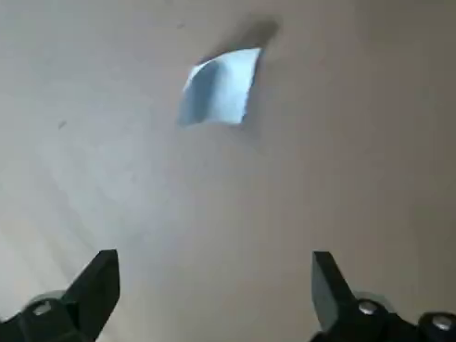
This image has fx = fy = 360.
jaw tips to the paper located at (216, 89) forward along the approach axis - 13.7 centimeters.
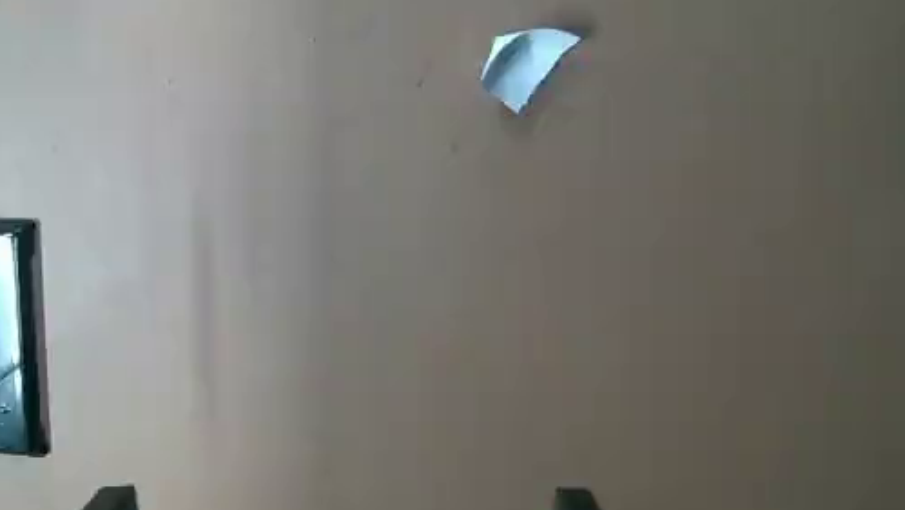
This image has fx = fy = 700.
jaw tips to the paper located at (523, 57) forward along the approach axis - 38.4 centimeters.
